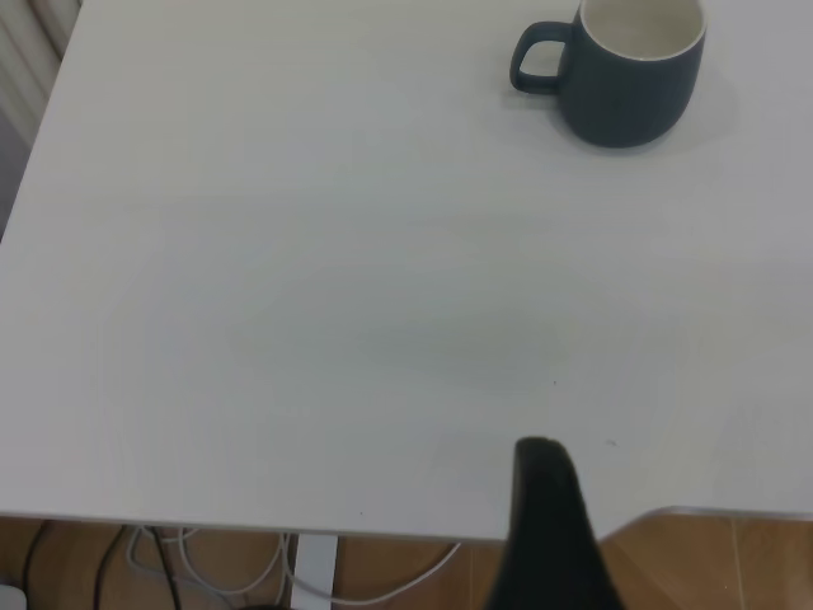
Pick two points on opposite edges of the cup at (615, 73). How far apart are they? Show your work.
Physical span: about 12.4 cm
Edge pixels: (511, 73), (696, 73)
Span in the image = 696 - 511 = 185 px
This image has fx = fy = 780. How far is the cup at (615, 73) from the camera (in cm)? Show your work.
Depth = focal length * physical span / span in the image = 780 * 12.4 / 185 = 52.3 cm
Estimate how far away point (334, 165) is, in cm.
55.2
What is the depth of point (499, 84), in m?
0.581
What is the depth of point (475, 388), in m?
0.472
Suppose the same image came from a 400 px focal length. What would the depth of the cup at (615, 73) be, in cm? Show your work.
Depth = focal length * physical span / span in the image = 400 * 12.4 / 185 = 26.8 cm
